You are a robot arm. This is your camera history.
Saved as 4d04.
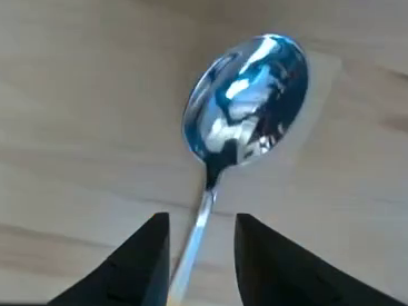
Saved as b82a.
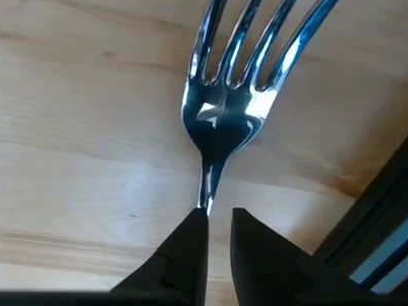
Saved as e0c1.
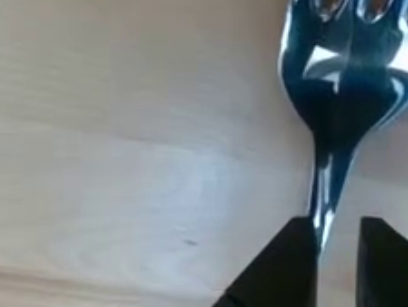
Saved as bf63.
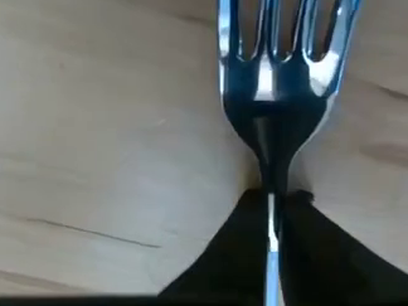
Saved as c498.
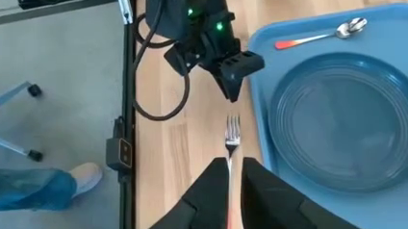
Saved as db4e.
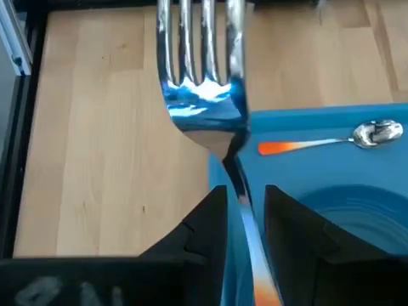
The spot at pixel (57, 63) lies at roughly 40.1 centimetres from the camera.
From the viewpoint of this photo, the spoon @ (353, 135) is 32.4 centimetres away.
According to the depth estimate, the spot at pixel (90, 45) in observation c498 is 183.5 centimetres from the camera.
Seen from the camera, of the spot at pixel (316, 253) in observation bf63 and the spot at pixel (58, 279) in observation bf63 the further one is the spot at pixel (58, 279) in observation bf63.
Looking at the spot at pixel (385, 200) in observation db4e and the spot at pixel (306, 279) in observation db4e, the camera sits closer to the spot at pixel (306, 279) in observation db4e.
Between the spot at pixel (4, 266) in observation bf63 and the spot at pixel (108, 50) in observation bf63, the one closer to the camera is the spot at pixel (108, 50) in observation bf63.
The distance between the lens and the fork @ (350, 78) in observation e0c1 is 9.3 centimetres.
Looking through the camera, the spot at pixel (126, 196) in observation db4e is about 32.9 centimetres away.
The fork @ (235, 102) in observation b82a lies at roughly 9.1 centimetres from the camera.
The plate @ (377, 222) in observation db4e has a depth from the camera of 28.5 centimetres.
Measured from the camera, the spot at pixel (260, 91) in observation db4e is 36.2 centimetres away.
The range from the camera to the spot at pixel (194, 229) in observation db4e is 7.2 centimetres.
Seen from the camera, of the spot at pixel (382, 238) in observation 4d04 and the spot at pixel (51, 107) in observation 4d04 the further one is the spot at pixel (382, 238) in observation 4d04.
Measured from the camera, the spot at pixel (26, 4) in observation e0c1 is 9.6 centimetres away.
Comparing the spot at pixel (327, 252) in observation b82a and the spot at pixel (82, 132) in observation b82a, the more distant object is the spot at pixel (327, 252) in observation b82a.
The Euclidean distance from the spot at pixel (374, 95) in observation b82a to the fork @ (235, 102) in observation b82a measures 4.0 centimetres.
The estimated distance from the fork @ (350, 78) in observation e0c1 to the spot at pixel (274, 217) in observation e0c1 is 3.7 centimetres.
